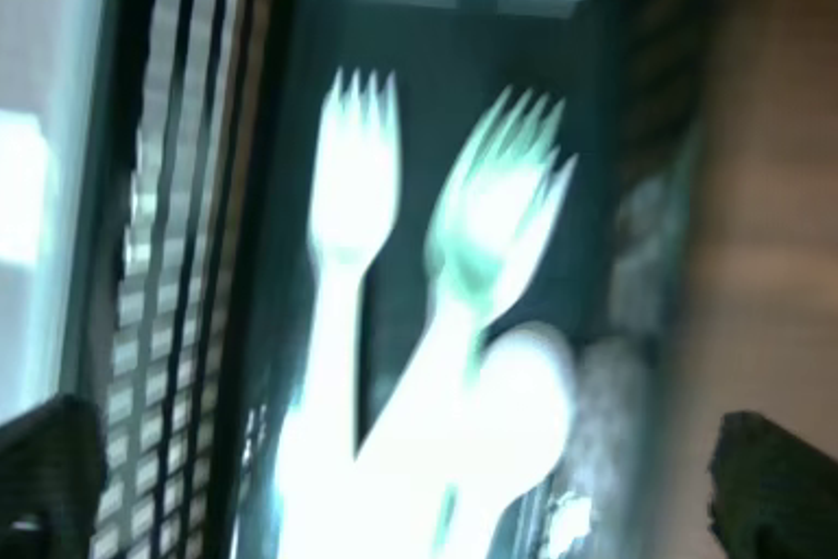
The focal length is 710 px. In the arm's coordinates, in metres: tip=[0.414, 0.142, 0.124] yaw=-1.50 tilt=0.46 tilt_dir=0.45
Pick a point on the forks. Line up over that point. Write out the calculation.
Forks: pixel (348, 184)
Spot straight below the gripper: (480, 311)
Offset right in the image: about -0.043 m
Offset up in the image: about 0.039 m
Image right, in the arm's axes = (cos(yaw), sin(yaw)) = (cos(-1.50), sin(-1.50)) = (0.071, -0.997)
Image up, in the arm's axes = (-sin(yaw), cos(yaw)) = (0.997, 0.071)
Move = offset right * image right + offset up * image up = -0.043 * (0.071, -0.997) + 0.039 * (0.997, 0.071) = (0.036, 0.046) m
Target = tip + move = (0.414, 0.142) + (0.036, 0.046) = (0.450, 0.188) m
Length of the move = sqrt(0.036^2 + 0.046^2) = 0.058 m
Lined up before moving (within 0.02 m)? 0.058 >= 0.02, so no
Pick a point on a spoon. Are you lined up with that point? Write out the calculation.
Spoon: pixel (507, 400)
Spot straight below the gripper: (480, 311)
Offset right in the image: about 0.008 m
Offset up in the image: about -0.027 m
Image right, in the arm's axes = (cos(yaw), sin(yaw)) = (cos(-1.50), sin(-1.50)) = (0.071, -0.997)
Image up, in the arm's axes = (-sin(yaw), cos(yaw)) = (0.997, 0.071)
Move = offset right * image right + offset up * image up = 0.008 * (0.071, -0.997) + (-0.027) * (0.997, 0.071) = (-0.026, -0.010) m
Target = tip + move = (0.414, 0.142) + (-0.026, -0.010) = (0.388, 0.132) m
Length of the move = sqrt((-0.026)^2 + (-0.010)^2) = 0.028 m
Lined up (within 0.02 m)? 0.028 >= 0.02, so no
